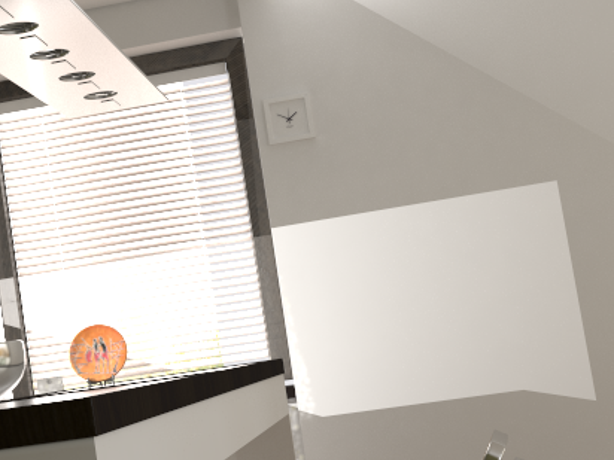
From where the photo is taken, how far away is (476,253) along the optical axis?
5.15 m

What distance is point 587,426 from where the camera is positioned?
507cm

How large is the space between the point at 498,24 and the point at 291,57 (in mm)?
797

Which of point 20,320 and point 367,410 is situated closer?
point 367,410

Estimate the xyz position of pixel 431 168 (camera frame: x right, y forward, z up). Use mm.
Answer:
(473, 5192, 232)

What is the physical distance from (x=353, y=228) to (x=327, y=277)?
0.71 feet

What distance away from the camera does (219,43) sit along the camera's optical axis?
5.56 m

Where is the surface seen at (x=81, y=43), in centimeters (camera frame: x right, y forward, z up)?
(-56, 327, 46)

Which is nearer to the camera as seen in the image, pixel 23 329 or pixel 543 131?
pixel 543 131

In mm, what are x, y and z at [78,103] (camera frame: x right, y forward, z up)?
(-689, 3961, 383)

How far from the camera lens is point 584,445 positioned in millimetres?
5070

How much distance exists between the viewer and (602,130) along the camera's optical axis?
516cm

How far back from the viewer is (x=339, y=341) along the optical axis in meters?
5.16

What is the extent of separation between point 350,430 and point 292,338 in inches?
16.6

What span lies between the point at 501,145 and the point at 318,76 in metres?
0.75

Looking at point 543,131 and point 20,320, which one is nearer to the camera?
point 543,131

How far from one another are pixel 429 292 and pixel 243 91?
1.16 meters

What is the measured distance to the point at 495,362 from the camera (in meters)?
5.12

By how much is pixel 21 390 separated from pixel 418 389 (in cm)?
167

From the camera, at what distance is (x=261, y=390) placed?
12.7 ft

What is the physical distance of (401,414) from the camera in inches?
202
